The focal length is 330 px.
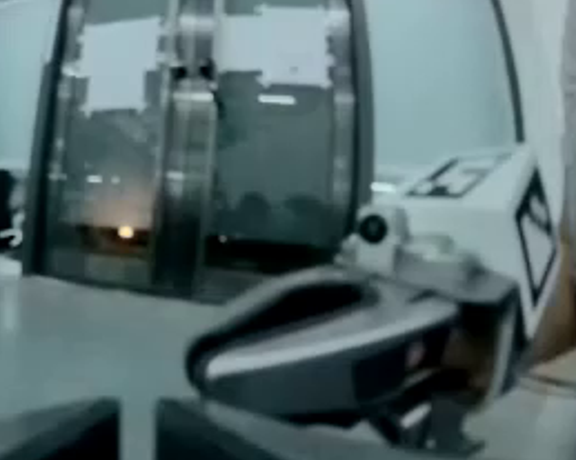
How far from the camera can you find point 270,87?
163.4cm

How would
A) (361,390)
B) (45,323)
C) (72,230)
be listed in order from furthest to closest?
(72,230) > (45,323) > (361,390)

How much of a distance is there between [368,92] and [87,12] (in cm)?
161.0

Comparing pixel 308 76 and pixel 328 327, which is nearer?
pixel 328 327

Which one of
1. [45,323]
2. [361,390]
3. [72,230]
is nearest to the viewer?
[361,390]

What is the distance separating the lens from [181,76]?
1.567 m

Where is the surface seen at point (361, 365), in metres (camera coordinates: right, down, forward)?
(0.024, 0.041, 0.107)

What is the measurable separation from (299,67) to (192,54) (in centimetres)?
53.7

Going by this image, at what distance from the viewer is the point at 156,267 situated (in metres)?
1.522

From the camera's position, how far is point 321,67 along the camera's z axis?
167.0 cm

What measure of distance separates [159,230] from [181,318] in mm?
535

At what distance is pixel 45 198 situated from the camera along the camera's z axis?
147.1 cm

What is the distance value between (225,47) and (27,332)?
158.1 cm

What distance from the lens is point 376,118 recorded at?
171.7 centimetres

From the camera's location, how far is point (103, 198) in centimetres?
153.4

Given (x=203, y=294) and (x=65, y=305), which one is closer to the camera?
(x=65, y=305)

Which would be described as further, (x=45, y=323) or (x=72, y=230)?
(x=72, y=230)

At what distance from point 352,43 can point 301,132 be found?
1.831 ft

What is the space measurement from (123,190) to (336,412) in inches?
66.12

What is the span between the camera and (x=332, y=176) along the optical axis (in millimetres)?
1663

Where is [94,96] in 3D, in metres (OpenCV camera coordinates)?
(-0.978, -0.753, 1.528)

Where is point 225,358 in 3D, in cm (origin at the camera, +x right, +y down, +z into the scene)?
(-1.7, 3.9, 9.8)

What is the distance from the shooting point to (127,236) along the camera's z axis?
153.6 cm
